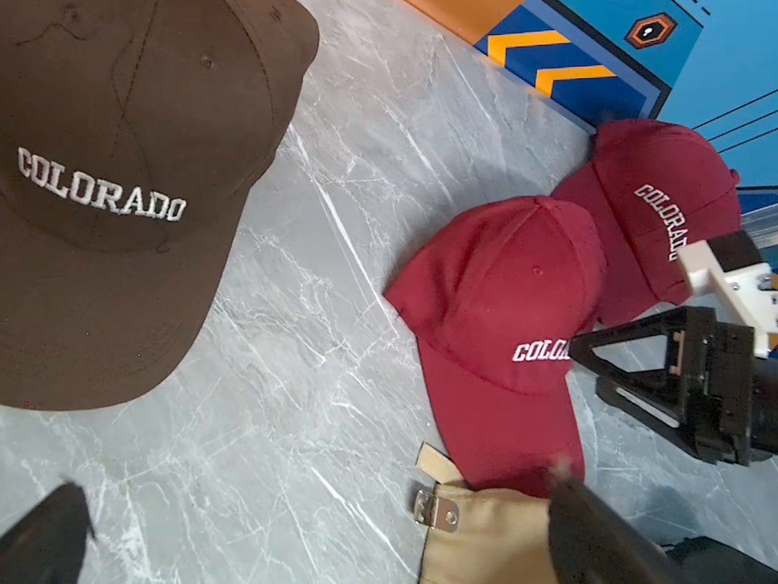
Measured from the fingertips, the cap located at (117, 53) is 0.18 m away.
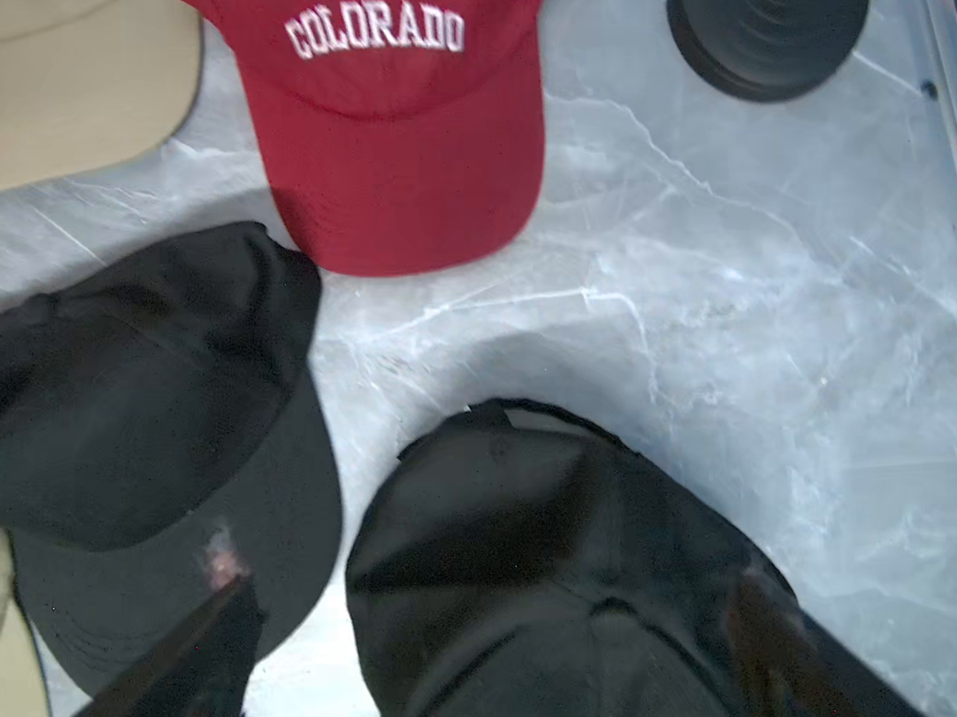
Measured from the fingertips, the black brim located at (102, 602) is 0.27 m away.
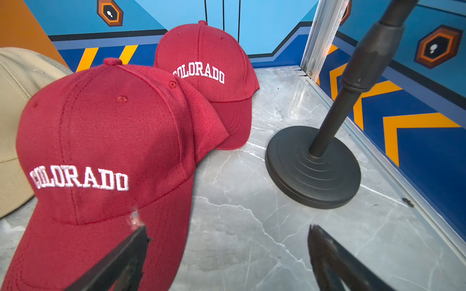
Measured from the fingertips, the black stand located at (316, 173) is 0.14 m away.
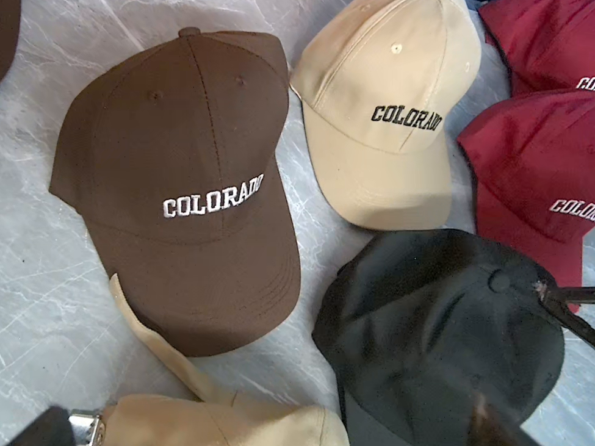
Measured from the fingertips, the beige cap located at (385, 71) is 0.33 m away.
